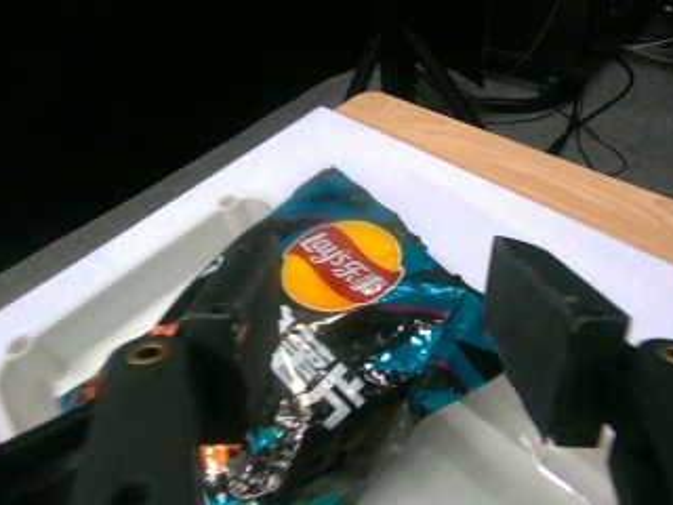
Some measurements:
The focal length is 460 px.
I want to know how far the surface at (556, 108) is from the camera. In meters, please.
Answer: 1.413 metres
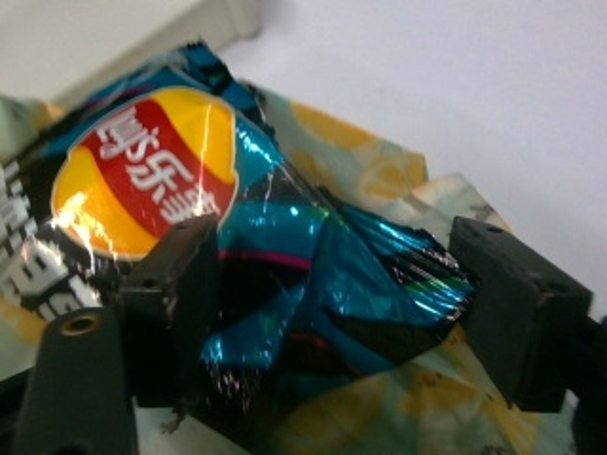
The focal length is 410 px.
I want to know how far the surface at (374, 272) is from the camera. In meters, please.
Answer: 0.079 metres
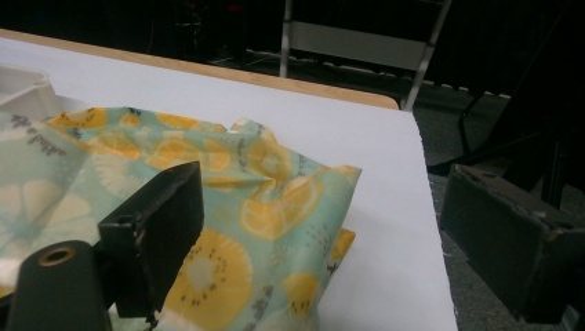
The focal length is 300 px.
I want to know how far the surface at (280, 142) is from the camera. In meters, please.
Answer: 0.326 metres
